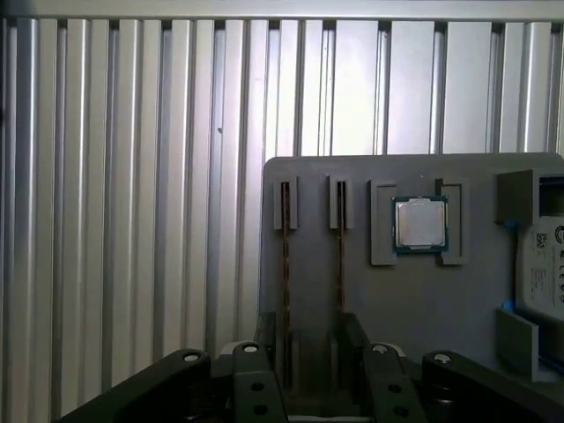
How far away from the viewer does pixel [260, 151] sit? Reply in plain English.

Pixel [260, 151] is at a depth of 25.2cm.

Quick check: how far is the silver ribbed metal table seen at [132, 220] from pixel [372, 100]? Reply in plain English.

The estimated distance from pixel [372, 100] to the silver ribbed metal table seen at [132, 220] is 19.6cm.

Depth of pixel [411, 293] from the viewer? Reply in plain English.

In this image, the depth of pixel [411, 293] is roughly 24.1cm.

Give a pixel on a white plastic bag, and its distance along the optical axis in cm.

I can't find the white plastic bag in this picture.

